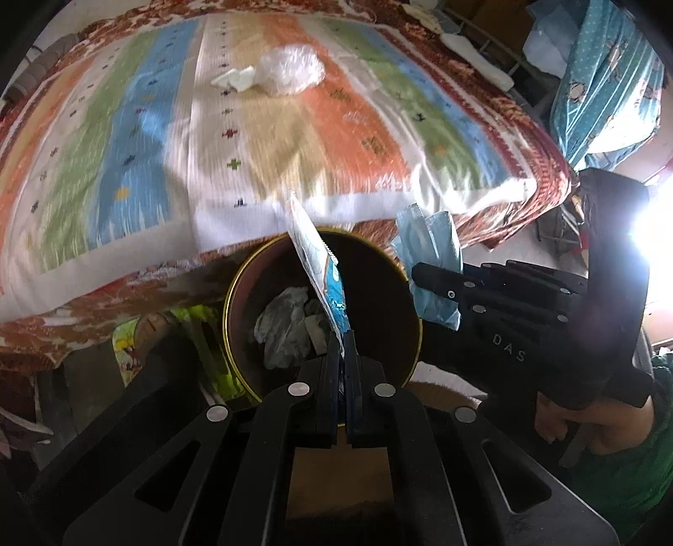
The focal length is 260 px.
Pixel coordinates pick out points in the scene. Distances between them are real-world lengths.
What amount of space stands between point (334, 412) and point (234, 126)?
1.116 ft

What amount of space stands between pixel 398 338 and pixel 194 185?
32.7 centimetres

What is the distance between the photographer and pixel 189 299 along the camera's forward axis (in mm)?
378

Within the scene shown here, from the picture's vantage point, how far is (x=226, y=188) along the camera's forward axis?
0.794 ft

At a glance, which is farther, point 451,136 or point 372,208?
point 451,136

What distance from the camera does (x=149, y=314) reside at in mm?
405

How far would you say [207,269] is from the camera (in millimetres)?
301

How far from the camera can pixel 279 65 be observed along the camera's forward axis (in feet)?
0.847

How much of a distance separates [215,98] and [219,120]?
0.217 feet

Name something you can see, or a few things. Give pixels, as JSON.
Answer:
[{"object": "mask wrapper", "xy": [319, 269]}]

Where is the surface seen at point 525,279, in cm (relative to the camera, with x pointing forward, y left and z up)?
(14.2, -12.4, -0.2)

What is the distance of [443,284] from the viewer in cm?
16.0

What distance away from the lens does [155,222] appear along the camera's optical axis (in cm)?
21.7

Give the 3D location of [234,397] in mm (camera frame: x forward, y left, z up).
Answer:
(569, 271, -307)

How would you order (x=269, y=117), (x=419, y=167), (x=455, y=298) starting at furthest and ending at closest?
(x=419, y=167) → (x=269, y=117) → (x=455, y=298)

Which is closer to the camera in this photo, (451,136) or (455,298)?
(455,298)

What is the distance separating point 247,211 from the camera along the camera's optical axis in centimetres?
25.2

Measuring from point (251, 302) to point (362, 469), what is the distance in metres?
0.295
